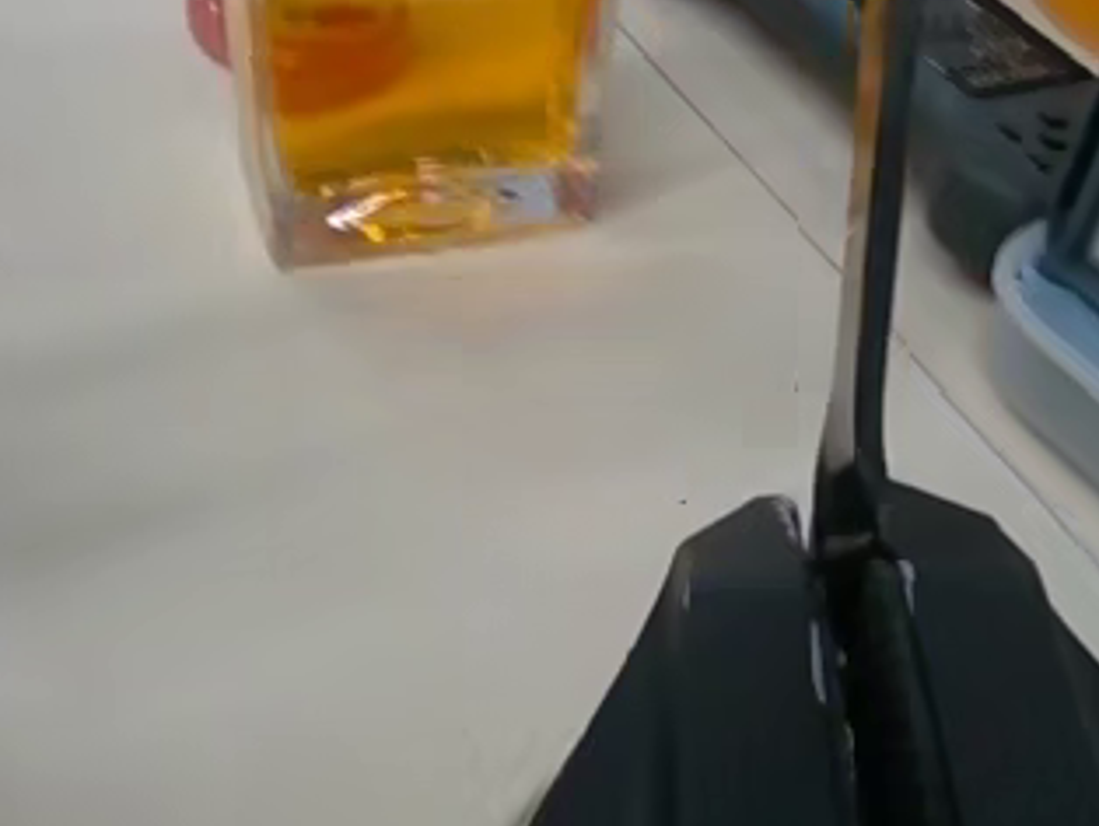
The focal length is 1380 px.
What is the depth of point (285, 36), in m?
0.315
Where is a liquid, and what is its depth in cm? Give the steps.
Pixel: (432, 26)
Endpoints: (260, 91), (590, 52)
Span in pixels = sqrt((590 - 260)^2 + (91 - 52)^2) = 332 px
Physical span: about 8.1 cm
Depth = focal length * physical span / span in pixels = 1380 * 8.1 / 332 = 33.7 cm
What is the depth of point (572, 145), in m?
0.365
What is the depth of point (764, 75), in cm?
45.0
